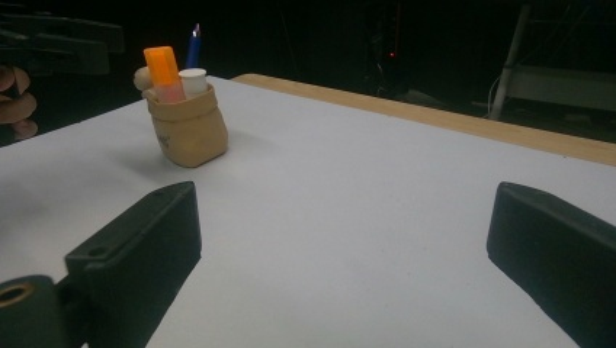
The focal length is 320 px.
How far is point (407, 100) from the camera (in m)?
2.165
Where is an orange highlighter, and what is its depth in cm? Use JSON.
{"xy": [159, 54], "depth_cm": 30.7}
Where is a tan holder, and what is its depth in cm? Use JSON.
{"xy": [189, 122], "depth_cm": 32.6}
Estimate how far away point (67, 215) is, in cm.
29.9
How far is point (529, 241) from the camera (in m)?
0.073
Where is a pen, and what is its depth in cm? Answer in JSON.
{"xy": [195, 36], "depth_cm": 35.8}
